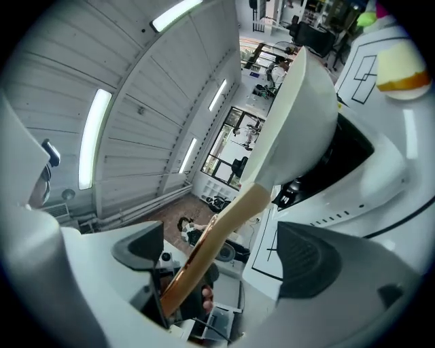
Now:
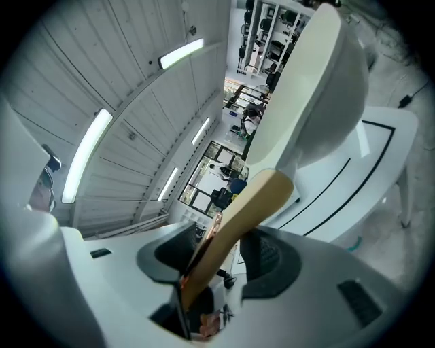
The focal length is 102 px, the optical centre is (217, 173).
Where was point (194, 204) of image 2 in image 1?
[216, 175]
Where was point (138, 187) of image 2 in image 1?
[157, 162]
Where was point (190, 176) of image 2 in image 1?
[211, 146]
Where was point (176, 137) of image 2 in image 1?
[191, 105]
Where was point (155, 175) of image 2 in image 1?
[174, 147]
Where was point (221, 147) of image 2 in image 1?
[243, 113]
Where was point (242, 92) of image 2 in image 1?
[262, 50]
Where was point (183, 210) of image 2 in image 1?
[206, 181]
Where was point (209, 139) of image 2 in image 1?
[228, 105]
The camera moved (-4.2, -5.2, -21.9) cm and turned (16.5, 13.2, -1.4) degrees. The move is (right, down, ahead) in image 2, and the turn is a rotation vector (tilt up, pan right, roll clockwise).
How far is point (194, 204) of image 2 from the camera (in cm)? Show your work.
Match in image 1: (216, 175)
Lens distortion: small
Without the rotation = (216, 175) rotated by (-16.5, -13.2, 1.4) degrees = (191, 206)
Disparity in x = 191 − 194 = -3 px, too small to triangulate
Estimated depth ≈ 380.4 cm
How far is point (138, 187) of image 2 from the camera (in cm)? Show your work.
Match in image 1: (157, 162)
Lens distortion: too large to triangulate
Estimated depth ≈ 228.5 cm
